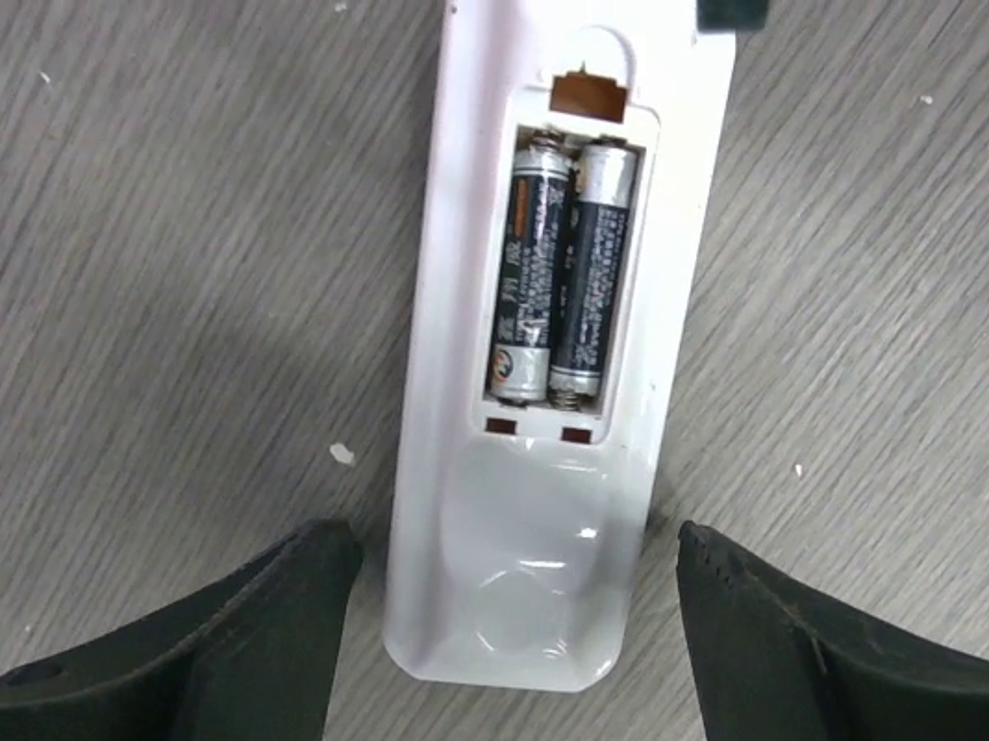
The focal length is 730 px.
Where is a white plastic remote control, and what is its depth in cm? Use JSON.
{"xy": [525, 491], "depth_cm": 13.3}
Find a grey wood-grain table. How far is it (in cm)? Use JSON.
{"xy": [158, 278], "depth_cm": 13.6}
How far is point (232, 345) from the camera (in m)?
0.140
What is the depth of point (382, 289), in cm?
14.0
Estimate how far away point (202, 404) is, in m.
0.143
